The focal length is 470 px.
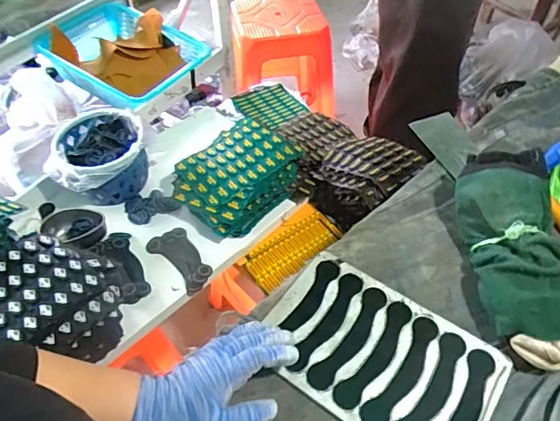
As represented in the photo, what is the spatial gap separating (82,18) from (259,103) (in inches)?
23.64

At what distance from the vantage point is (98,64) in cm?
132.3

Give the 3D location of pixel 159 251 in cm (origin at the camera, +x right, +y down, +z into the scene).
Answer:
(-22.5, 7.6, 87.3)

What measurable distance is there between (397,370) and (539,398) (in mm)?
145

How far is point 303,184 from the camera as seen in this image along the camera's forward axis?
95.5cm

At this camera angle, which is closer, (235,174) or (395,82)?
(235,174)

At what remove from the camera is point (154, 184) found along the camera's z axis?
3.304 ft

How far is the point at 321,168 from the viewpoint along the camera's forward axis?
92.9 cm

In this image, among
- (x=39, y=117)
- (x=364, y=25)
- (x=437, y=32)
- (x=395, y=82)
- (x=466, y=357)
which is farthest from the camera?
(x=364, y=25)

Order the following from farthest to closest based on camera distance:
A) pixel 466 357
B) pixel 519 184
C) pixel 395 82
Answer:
pixel 395 82, pixel 519 184, pixel 466 357

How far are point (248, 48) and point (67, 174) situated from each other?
0.871 metres

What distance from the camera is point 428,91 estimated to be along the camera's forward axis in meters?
1.156

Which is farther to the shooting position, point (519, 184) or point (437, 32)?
point (437, 32)

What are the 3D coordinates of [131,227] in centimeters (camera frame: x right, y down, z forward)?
(-29.7, 3.3, 93.4)

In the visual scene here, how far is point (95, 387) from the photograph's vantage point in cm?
43.2

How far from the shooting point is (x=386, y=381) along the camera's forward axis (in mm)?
499

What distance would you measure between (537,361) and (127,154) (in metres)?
0.722

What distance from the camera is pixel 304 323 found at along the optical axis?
54.1 centimetres

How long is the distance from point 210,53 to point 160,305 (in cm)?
71.1

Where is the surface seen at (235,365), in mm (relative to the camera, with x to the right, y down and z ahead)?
(-43, 150, 454)

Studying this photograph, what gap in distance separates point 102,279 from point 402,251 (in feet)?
1.411

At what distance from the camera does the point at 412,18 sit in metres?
1.061
